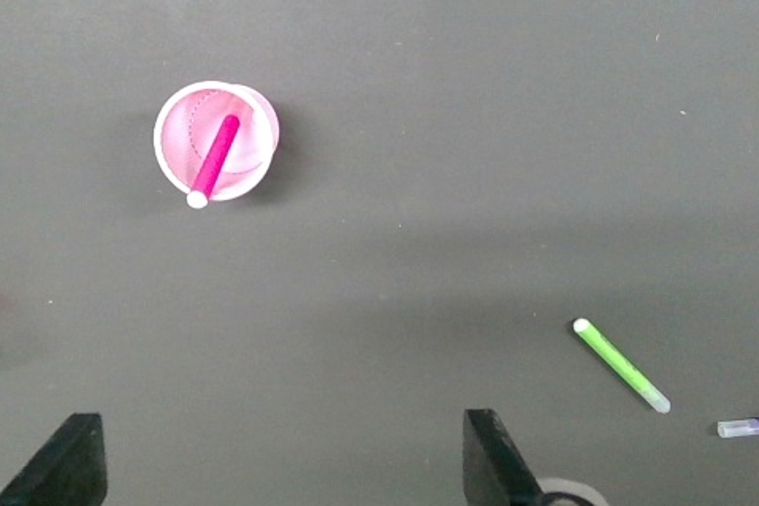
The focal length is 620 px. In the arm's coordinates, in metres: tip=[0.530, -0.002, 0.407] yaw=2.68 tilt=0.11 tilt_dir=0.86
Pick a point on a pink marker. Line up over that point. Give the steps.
Pink marker: at (213, 165)
Where the gripper would land: (325, 199)
Gap right in the picture ≈ -0.084 m
Gap up in the picture ≈ 0.043 m
Picture right, in the arm's axes = (cos(yaw), sin(yaw)) = (cos(2.68), sin(2.68)) = (-0.895, 0.445)
Picture up, in the arm's axes = (-sin(yaw), cos(yaw)) = (-0.445, -0.895)
Move = gap right × picture right + gap up × picture up = -0.084 × (-0.895, 0.445) + 0.043 × (-0.445, -0.895) = (0.056, -0.076) m
Target = tip + move = (0.530, -0.002) + (0.056, -0.076) = (0.586, -0.078) m
Distance to move = √(0.056² + (-0.076)²) = 0.094 m
Lined up before moving (within 0.02 m)? 0.094 ≥ 0.02, so no
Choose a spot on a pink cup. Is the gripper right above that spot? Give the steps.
Pink cup: at (190, 118)
Where the gripper would land: (325, 199)
Gap right in the picture ≈ -0.115 m
Gap up in the picture ≈ 0.078 m
Picture right, in the arm's axes = (cos(yaw), sin(yaw)) = (cos(2.68), sin(2.68)) = (-0.895, 0.445)
Picture up, in the arm's axes = (-sin(yaw), cos(yaw)) = (-0.445, -0.895)
Move = gap right × picture right + gap up × picture up = -0.115 × (-0.895, 0.445) + 0.078 × (-0.445, -0.895) = (0.068, -0.121) m
Target = tip + move = (0.530, -0.002) + (0.068, -0.121) = (0.598, -0.123) m
Distance to move = √(0.068² + (-0.121)²) = 0.139 m
Lined up (within 0.02 m)? 0.139 ≥ 0.02, so no
